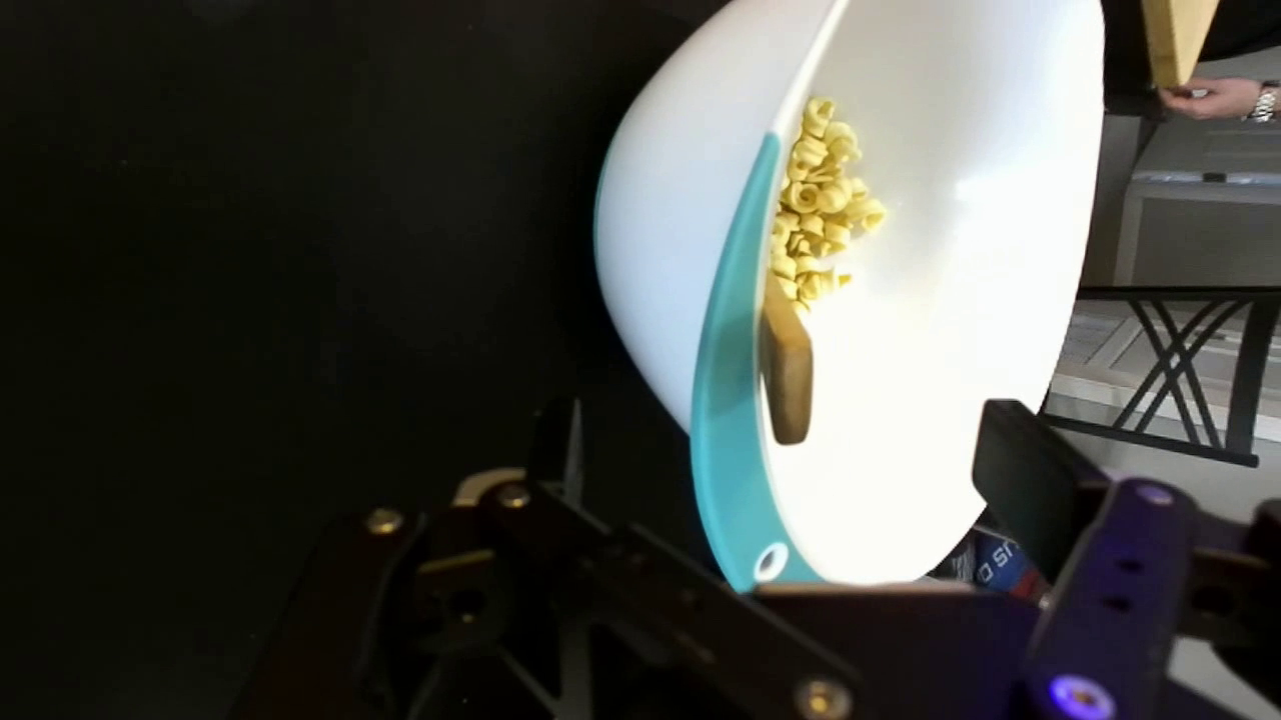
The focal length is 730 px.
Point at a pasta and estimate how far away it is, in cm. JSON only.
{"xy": [829, 206], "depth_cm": 42.0}
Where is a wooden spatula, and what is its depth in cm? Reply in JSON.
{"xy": [785, 338], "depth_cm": 16.6}
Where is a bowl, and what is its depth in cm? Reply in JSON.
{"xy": [963, 81], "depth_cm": 38.3}
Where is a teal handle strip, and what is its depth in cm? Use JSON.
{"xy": [745, 528], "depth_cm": 23.0}
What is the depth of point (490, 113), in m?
0.311
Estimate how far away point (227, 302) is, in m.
0.257
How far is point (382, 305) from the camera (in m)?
0.295
